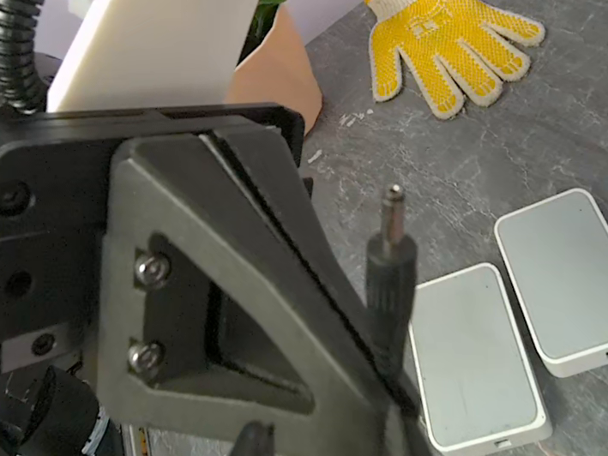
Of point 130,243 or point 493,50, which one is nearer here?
point 130,243

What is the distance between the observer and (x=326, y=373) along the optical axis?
0.11 metres

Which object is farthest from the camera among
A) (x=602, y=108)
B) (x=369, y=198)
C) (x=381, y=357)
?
(x=369, y=198)

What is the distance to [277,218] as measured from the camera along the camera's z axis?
0.13 metres

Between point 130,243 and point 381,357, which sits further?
point 130,243

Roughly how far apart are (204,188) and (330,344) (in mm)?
42

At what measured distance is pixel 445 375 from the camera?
384 mm

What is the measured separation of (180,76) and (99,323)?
0.06 meters

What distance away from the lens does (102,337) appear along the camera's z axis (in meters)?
0.15

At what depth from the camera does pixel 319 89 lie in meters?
0.62

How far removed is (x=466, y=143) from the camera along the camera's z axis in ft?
1.61

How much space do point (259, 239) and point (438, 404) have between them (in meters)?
0.29

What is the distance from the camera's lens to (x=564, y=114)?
456 mm

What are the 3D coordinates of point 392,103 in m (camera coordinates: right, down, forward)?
(0.089, -0.118, 0.559)

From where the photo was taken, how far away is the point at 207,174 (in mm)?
132

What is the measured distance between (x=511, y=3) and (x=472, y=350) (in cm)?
33.9

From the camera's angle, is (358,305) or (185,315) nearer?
(358,305)

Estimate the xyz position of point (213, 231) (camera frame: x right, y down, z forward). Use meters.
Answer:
(-0.018, 0.000, 0.122)

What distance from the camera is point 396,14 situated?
2.010ft

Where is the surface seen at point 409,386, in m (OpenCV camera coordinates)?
(0.020, 0.027, 0.114)

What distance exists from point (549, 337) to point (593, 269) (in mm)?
50

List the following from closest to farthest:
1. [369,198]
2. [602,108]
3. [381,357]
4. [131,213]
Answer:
[381,357], [131,213], [602,108], [369,198]

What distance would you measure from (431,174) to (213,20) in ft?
1.23
